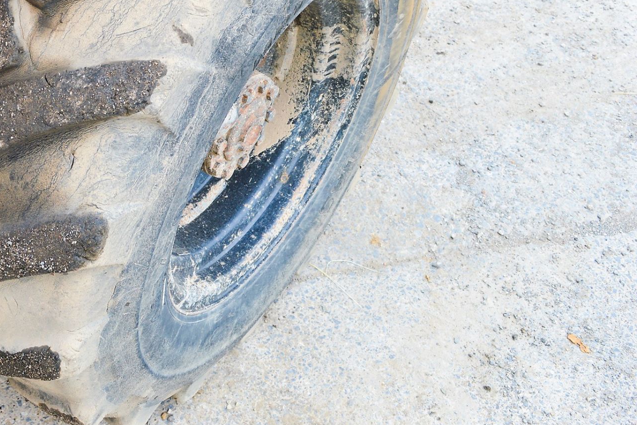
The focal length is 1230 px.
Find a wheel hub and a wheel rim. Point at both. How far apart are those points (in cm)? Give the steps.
Wheel hub: pixel (242, 127), depth ≈ 160.5 cm
Wheel rim: pixel (283, 147), depth ≈ 180.2 cm
Offset across the image ≈ 8.2 cm
Depth offset = 180.2 − 160.5 = 19.7 cm
Distance = √(offset across the image² + depth offset²) = √(8.2² + 19.7²) = 21.3 cm
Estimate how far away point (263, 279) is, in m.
1.715
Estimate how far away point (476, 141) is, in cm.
214.7
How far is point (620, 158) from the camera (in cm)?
213.3
